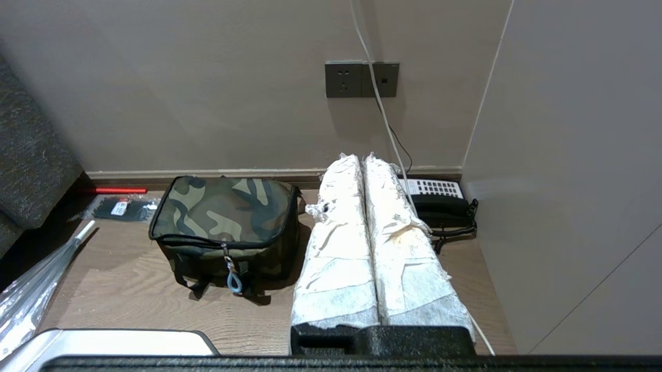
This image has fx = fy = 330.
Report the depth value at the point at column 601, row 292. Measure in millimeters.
469 mm
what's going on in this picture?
a gripper with jaws wrapped in white material points toward a wall with dark outlets, with a camo bag, a phone and some clear plastic packaging on the wood-look surface below.
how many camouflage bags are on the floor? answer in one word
one
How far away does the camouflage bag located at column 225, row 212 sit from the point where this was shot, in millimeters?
777 mm
